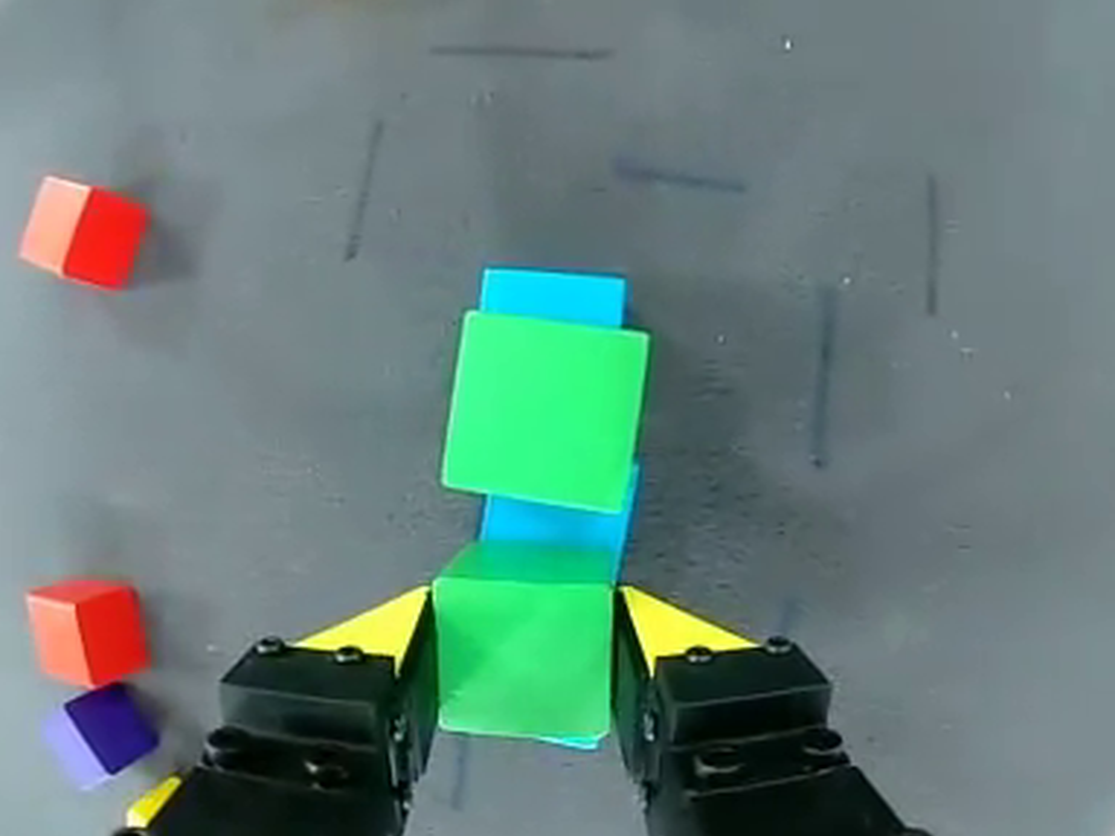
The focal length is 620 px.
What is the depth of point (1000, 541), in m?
0.136
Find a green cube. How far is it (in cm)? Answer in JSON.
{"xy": [550, 393], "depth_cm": 9.5}
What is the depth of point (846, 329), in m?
0.145
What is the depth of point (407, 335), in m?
0.159
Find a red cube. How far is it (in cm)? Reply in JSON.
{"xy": [85, 233], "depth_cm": 14.8}
